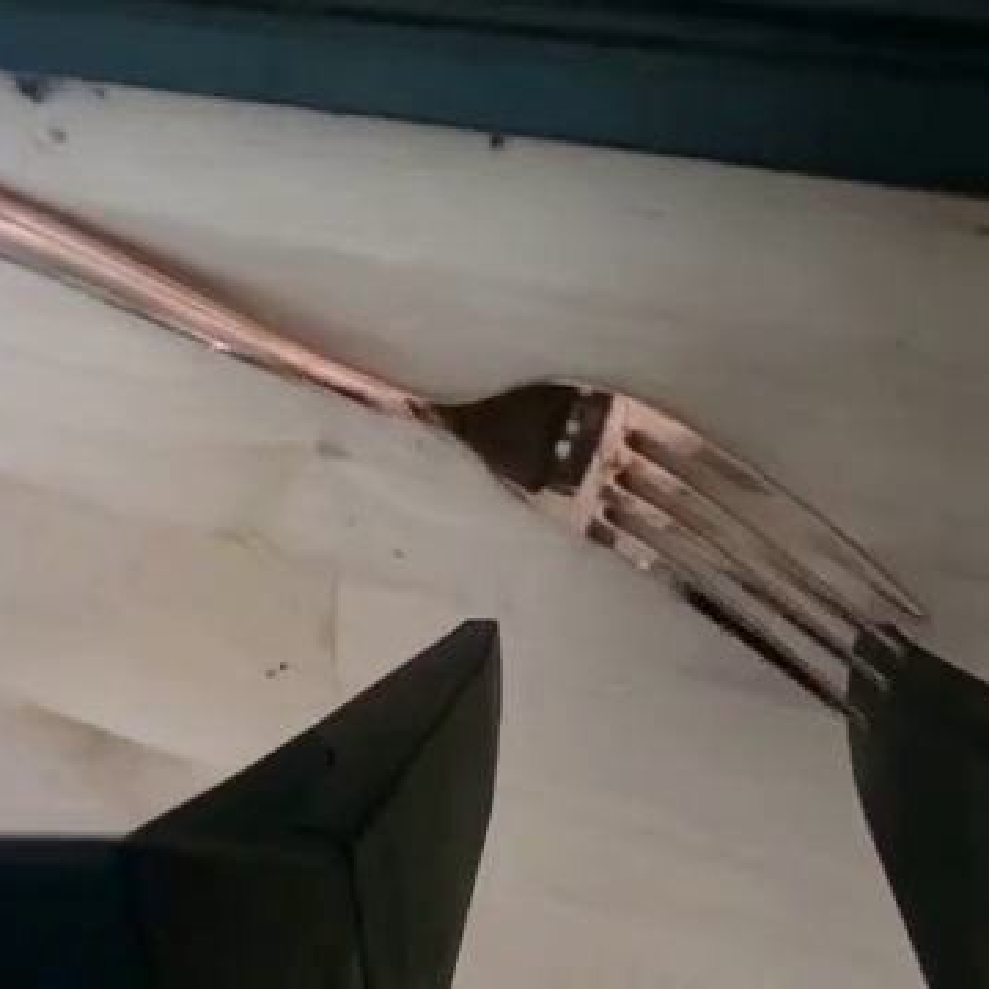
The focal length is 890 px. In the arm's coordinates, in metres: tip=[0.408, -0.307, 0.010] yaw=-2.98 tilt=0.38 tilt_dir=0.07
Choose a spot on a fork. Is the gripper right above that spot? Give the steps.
Fork: at (644, 495)
Going straight down, the gripper lands at: (699, 613)
Offset right in the picture ~ -0.007 m
Offset up in the picture ~ 0.016 m
Picture right, in the arm's axes = (cos(yaw), sin(yaw)) = (cos(-2.98), sin(-2.98)) = (-0.987, -0.161)
Picture up, in the arm's axes = (-sin(yaw), cos(yaw)) = (0.161, -0.987)
Move = offset right * picture right + offset up * picture up = -0.007 * (-0.987, -0.161) + 0.016 * (0.161, -0.987) = (0.009, -0.015) m
New position = tip + move = (0.408, -0.307) + (0.009, -0.015) = (0.417, -0.322) m
Distance to move = sqrt(0.009**2 + (-0.015)**2) = 0.017 m
Lined up (within 0.02 m)? 0.017 < 0.02, so yes
